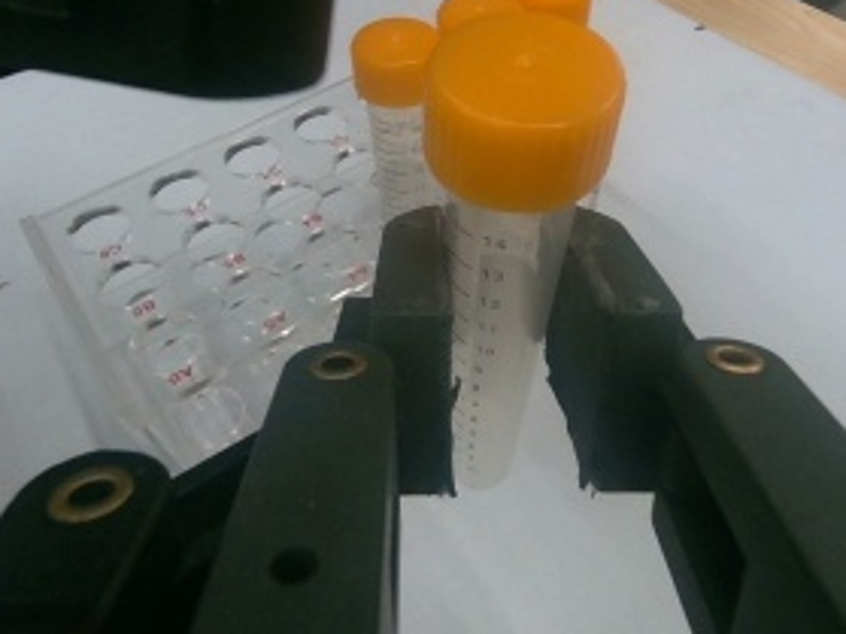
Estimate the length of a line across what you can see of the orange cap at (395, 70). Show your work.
Actual size ≈ 2.0 cm
Opposite edges: (395, 19), (395, 104)
Size in pixels = 104 − 19 = 85 px
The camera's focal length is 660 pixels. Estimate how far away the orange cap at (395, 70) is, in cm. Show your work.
Distance = focal length × actual size / size in pixels = 660 × 2.0 / 85 = 15.5 cm
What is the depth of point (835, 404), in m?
0.220
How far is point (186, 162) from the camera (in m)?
0.199
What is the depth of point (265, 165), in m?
0.201
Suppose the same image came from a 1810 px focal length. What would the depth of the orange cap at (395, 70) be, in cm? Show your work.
Distance = focal length × actual size / size in pixels = 1810 × 2.0 / 85 = 42.6 cm
